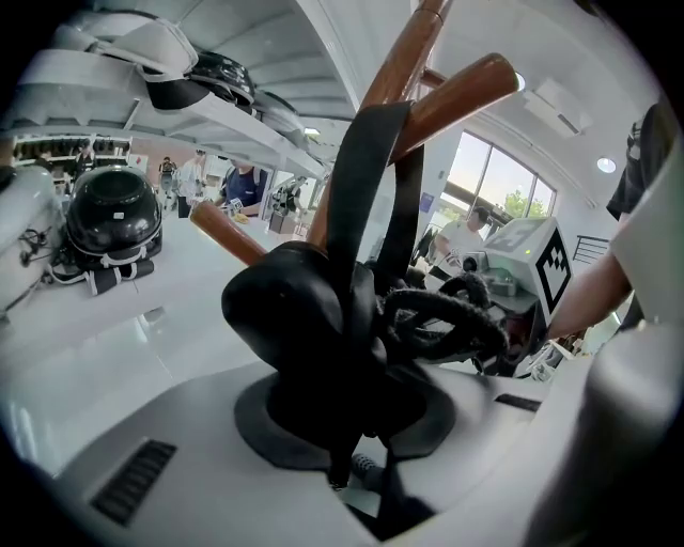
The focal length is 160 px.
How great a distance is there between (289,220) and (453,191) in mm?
5095

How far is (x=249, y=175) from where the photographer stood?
44.76 inches

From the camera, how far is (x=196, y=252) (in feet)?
1.476

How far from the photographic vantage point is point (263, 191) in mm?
1188

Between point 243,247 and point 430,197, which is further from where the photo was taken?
point 430,197

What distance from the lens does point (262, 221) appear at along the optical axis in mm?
1142

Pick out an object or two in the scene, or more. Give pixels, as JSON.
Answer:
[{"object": "cord", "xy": [449, 316]}]

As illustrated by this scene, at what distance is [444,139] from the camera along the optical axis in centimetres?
333.0

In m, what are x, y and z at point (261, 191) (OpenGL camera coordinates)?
(-0.692, 0.690, -1.193)

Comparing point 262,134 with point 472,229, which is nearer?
point 262,134

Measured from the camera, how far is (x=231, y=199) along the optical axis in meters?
1.212

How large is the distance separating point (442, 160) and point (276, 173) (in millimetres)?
4770

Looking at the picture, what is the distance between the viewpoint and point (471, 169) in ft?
11.592

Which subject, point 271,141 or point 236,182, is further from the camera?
point 236,182

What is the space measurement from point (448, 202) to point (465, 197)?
589 mm

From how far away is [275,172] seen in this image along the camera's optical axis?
1.109m

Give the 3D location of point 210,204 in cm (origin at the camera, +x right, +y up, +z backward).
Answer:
(-8.0, 4.1, -7.6)

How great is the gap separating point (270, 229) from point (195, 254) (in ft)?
1.999
